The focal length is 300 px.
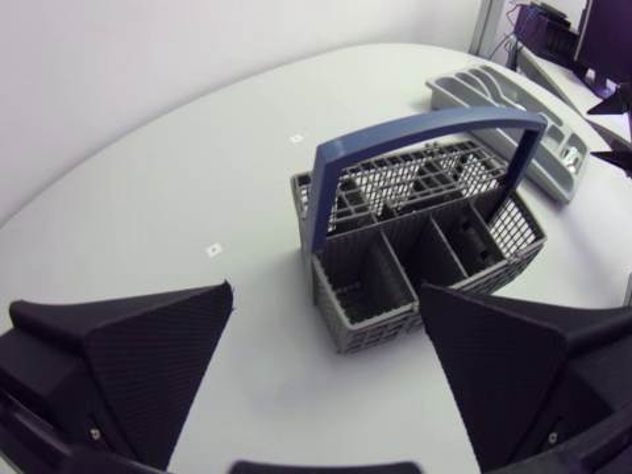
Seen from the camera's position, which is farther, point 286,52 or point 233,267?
point 286,52

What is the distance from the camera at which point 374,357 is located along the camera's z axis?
0.958 ft

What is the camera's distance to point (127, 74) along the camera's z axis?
16.94 inches

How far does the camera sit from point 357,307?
0.310 m

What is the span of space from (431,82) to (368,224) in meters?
0.414

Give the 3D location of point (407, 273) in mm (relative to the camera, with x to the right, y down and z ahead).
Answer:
(103, 42, 324)

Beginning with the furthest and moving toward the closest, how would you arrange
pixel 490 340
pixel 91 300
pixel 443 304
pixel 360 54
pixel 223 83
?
pixel 360 54 → pixel 223 83 → pixel 91 300 → pixel 443 304 → pixel 490 340

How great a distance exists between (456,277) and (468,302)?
0.581 ft

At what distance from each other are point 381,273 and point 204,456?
26.0 centimetres

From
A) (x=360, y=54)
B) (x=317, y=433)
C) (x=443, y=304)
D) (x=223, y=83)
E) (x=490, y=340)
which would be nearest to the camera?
(x=490, y=340)

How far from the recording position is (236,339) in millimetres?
303

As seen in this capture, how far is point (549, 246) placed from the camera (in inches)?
14.06

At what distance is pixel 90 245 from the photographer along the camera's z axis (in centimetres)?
36.4

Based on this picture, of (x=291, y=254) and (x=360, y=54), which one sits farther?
(x=360, y=54)

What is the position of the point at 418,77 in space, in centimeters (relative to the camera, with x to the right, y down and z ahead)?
(24.6, -38.4, 61.6)

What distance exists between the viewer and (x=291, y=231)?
0.379 meters

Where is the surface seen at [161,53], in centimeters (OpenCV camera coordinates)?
(-31.1, -35.4, 44.9)

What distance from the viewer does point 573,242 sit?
0.359 metres

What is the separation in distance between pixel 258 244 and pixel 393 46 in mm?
733

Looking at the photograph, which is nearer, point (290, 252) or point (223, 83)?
point (290, 252)

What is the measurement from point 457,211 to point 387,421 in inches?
8.76

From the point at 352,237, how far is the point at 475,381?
17.7cm

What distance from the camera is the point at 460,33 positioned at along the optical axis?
98.0cm
